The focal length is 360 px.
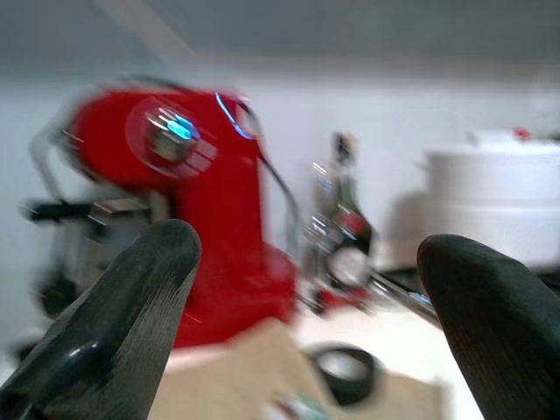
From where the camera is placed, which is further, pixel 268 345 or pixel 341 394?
pixel 268 345

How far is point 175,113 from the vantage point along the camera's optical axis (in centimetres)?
34.5

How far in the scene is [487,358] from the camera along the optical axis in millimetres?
70

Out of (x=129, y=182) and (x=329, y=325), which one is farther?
(x=329, y=325)

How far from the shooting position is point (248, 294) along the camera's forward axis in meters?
0.391

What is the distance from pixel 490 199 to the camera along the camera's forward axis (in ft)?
1.488

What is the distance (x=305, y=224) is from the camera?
1.724 feet

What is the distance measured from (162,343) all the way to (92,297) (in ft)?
0.064

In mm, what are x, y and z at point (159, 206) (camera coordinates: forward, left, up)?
(361, 127, 4)

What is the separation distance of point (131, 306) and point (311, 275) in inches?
18.60

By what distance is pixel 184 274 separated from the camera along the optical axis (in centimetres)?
8.5

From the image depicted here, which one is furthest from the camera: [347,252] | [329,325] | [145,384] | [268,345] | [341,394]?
[347,252]

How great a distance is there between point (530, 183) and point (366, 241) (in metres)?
0.217

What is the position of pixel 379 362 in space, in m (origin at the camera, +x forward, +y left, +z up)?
(0.319, -0.086, -0.138)

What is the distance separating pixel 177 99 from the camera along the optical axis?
345mm

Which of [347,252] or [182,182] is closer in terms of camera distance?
[182,182]

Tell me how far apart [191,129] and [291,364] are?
23.7 cm

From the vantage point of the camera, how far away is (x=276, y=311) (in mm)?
394

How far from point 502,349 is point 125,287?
0.071 metres

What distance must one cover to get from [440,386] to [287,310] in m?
0.171

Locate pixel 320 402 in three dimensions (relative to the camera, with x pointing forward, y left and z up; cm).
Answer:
(27.3, -2.8, -14.9)

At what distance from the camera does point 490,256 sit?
0.077 m

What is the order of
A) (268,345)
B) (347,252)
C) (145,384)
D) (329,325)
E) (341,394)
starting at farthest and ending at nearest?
(347,252), (329,325), (268,345), (341,394), (145,384)
